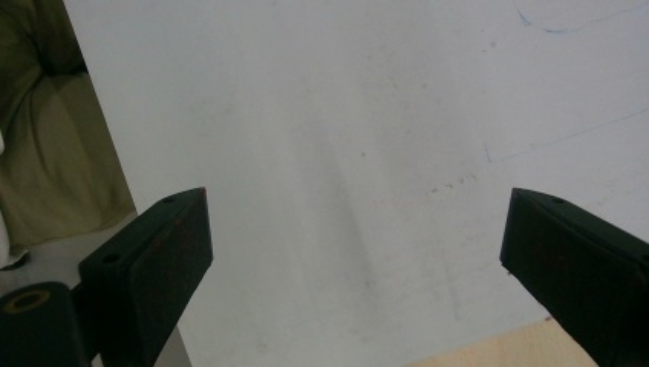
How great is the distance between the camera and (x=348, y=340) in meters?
0.24

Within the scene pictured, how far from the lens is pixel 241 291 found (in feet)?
0.78

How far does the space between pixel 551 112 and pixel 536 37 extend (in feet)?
0.18

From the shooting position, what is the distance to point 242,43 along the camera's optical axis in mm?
234

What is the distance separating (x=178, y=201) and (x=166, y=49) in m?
0.19

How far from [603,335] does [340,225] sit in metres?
0.18

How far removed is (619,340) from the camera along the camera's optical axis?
63 millimetres

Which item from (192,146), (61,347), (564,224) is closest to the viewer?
(61,347)

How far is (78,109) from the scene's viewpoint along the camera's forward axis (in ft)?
1.11

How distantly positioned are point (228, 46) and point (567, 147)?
10.01 inches

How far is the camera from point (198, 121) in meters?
0.23

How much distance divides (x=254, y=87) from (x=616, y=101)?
0.26 m

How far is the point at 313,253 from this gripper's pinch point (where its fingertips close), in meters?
0.14

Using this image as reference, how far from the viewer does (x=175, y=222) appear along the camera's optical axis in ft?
0.25

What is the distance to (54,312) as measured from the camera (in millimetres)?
54

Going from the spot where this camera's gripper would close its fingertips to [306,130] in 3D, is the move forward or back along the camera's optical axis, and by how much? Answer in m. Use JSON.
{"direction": "forward", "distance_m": 0.124}

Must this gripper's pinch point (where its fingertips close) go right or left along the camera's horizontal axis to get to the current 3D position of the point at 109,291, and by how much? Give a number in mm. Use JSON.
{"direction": "left", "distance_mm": 47}

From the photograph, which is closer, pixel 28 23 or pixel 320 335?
pixel 320 335

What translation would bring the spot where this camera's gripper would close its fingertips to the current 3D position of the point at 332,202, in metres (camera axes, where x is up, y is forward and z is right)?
(-0.008, 0.126, -0.003)

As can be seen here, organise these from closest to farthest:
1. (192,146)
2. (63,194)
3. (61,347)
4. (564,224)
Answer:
(61,347) → (564,224) → (192,146) → (63,194)

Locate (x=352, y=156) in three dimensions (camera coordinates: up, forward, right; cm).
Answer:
(1.9, 23.8, 2.0)

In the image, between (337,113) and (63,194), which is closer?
(337,113)

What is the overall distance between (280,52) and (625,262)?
222mm

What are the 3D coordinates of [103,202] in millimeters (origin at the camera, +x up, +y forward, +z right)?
(-21, 347, -232)

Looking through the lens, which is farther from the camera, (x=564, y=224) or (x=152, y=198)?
(x=152, y=198)

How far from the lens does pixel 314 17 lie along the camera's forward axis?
23.4 centimetres

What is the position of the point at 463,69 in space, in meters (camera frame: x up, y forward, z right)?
(0.081, 0.238, 0.099)
